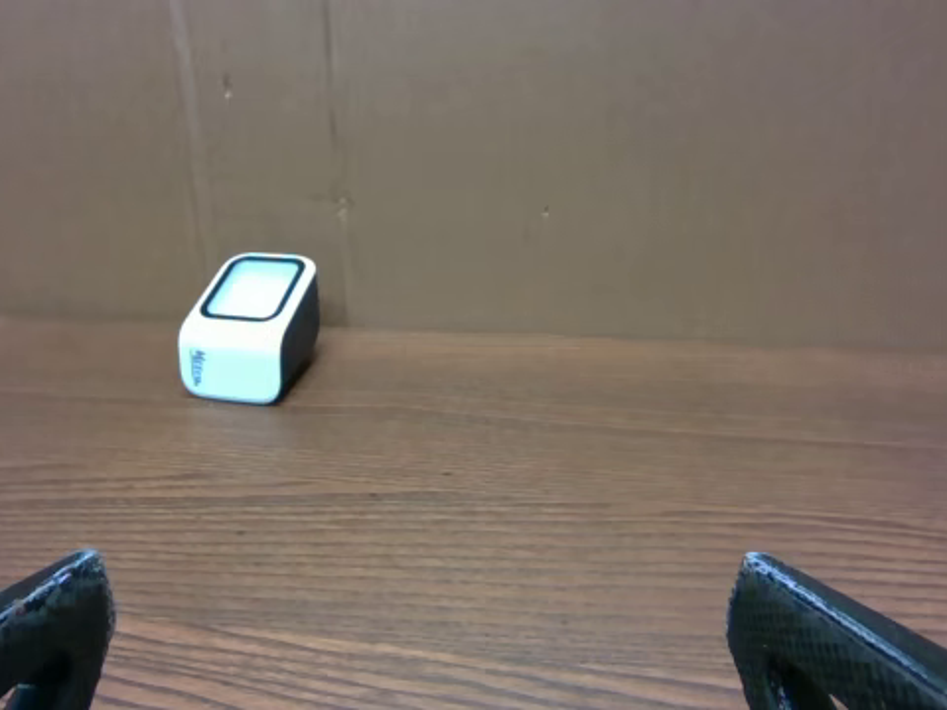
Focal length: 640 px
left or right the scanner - Left.
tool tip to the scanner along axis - 15.5in.
